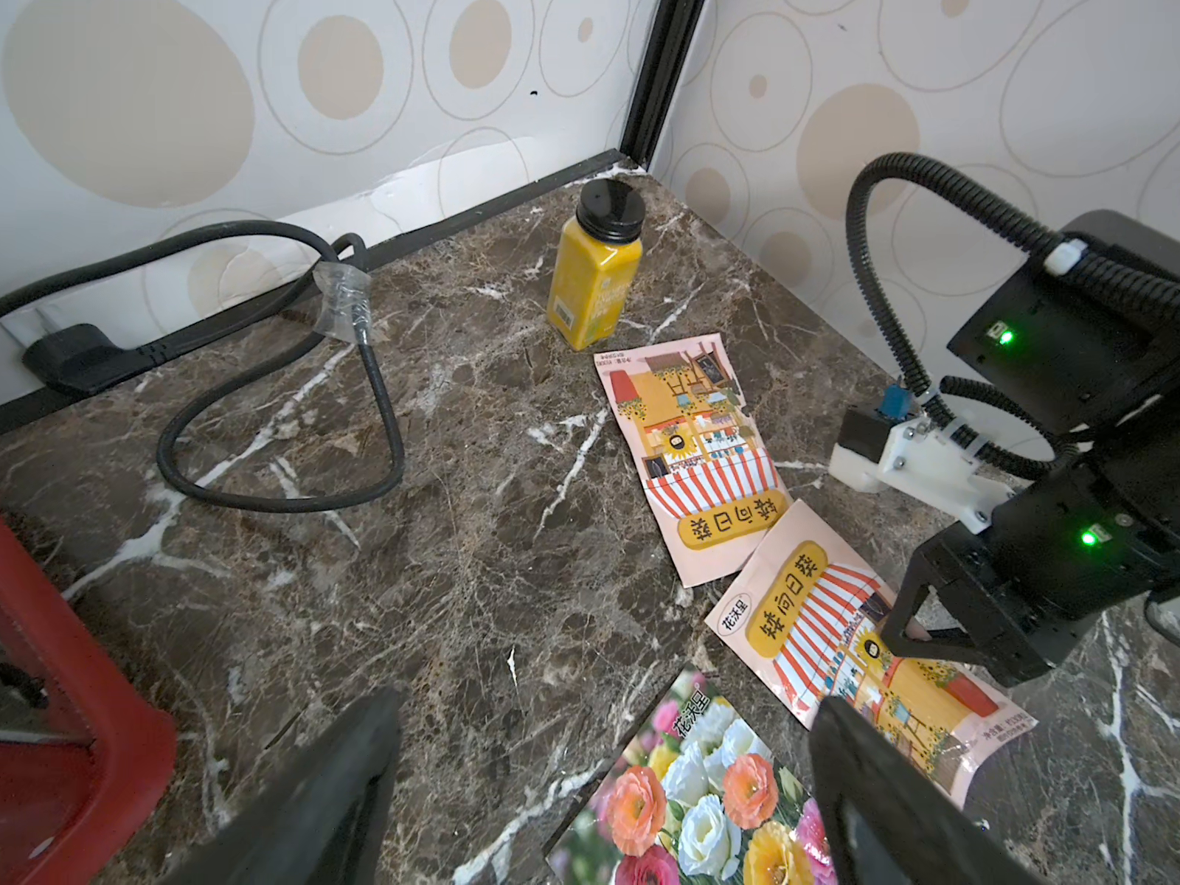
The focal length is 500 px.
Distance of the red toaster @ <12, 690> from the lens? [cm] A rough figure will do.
16 cm
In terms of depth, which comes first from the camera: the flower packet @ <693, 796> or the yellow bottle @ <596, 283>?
The flower packet
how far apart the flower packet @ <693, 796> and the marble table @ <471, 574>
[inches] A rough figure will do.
6 in
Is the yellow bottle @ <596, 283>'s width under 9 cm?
Yes
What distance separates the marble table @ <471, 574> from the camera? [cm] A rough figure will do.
28 cm
